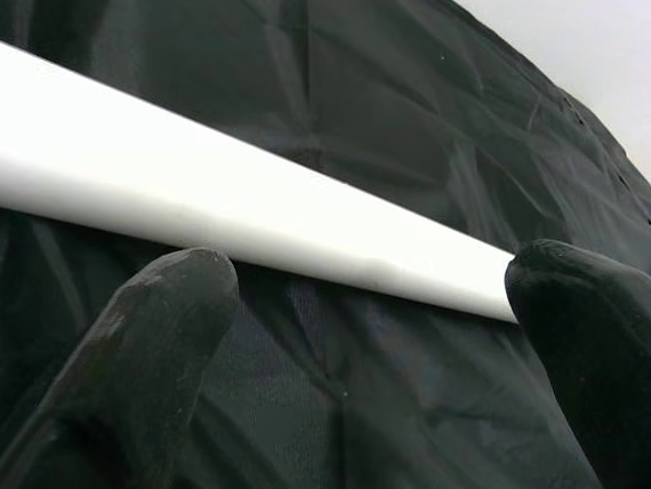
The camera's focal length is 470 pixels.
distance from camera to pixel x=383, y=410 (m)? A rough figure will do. Somewhere near 0.16 m.
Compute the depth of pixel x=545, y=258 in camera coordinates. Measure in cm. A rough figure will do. 9 cm, roughly.
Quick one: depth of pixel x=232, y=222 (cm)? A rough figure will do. About 13 cm.
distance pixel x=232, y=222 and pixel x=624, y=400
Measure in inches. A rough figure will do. Straight line: 4 in.
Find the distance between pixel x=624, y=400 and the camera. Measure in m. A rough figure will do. Estimated at 0.07 m.
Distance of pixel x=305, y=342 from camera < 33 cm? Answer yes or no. Yes.
